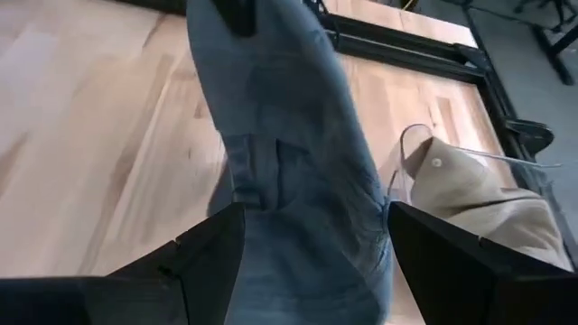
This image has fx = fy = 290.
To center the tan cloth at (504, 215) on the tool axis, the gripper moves 178 millimetres to the right and 80 millimetres down.
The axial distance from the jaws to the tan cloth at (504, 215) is 132 millimetres.
